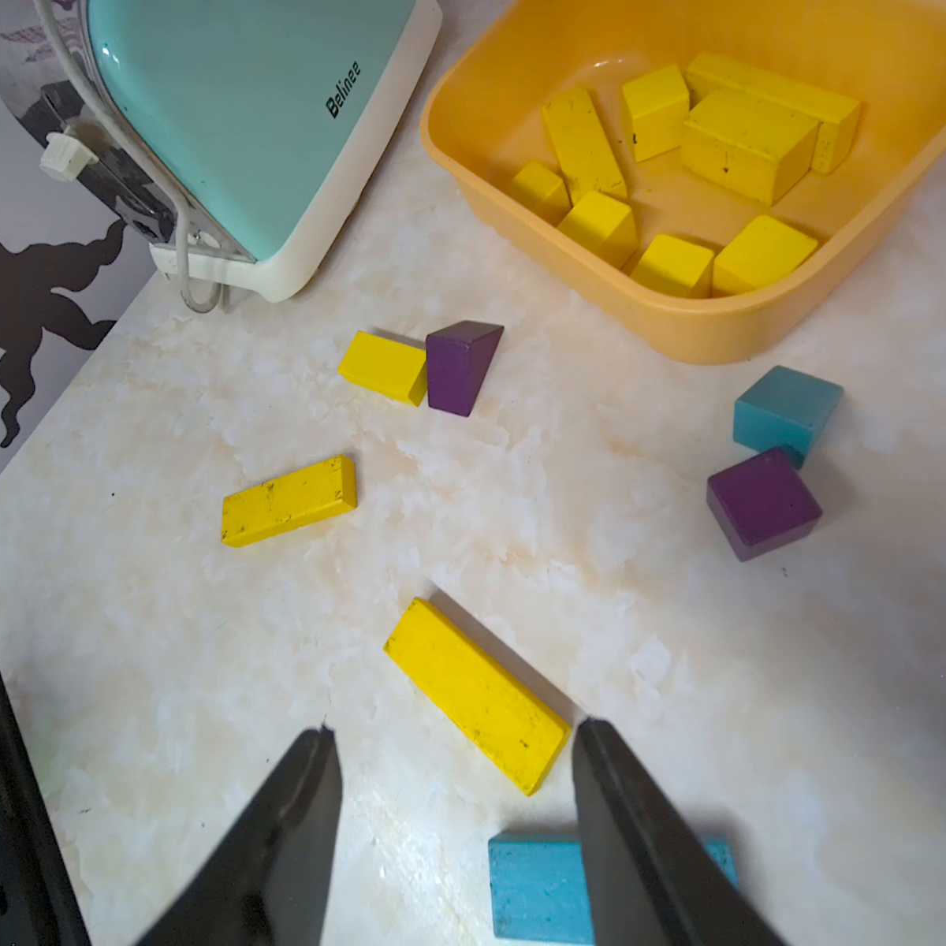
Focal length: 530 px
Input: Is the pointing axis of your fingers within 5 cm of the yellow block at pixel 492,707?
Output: no
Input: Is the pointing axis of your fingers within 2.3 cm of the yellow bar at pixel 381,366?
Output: no
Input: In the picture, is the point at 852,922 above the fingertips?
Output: no
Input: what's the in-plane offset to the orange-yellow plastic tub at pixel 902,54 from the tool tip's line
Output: 19.2 cm to the right; 13.0 cm up
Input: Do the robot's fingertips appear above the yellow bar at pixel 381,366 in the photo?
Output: no
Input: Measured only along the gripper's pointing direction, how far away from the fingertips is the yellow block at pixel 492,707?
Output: approximately 9.9 cm
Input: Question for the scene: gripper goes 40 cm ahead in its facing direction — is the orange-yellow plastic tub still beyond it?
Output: no
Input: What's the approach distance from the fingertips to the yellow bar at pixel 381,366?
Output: approximately 25.4 cm
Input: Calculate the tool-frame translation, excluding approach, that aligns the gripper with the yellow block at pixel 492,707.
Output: 1.5 cm to the right; 10.8 cm down
